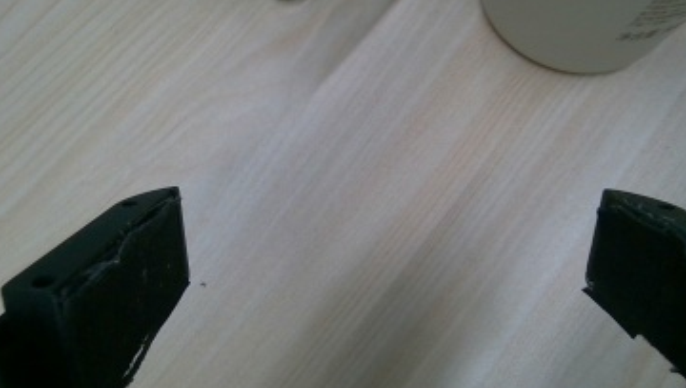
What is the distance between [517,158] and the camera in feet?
0.517

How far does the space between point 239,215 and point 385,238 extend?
57mm

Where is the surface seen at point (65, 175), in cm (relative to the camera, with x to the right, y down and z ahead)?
(-11.4, -0.8, 17.0)

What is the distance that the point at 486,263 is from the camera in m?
0.149

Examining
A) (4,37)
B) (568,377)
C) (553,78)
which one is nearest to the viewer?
(568,377)

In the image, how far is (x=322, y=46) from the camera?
0.175m

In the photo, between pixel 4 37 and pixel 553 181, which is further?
pixel 4 37

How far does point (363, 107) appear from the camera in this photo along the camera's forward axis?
167 millimetres

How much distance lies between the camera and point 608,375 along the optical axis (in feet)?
0.453

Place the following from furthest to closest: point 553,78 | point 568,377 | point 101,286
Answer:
1. point 553,78
2. point 568,377
3. point 101,286

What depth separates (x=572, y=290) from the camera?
145mm

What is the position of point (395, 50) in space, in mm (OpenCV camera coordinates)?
(22, -61, 172)

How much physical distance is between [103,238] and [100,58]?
0.150 meters

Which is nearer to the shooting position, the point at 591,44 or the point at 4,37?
the point at 591,44

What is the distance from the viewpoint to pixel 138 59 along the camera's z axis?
7.11 inches

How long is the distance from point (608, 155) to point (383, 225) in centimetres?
9.0

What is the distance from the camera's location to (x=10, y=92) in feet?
0.595

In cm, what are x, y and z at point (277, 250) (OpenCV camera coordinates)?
(-2.5, 2.1, 15.6)

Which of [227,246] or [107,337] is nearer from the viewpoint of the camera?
[107,337]

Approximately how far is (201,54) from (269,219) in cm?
8.1

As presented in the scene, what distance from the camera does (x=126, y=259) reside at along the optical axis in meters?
0.069

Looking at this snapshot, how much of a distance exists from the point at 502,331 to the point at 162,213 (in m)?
0.118

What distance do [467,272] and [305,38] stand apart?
11.7 cm
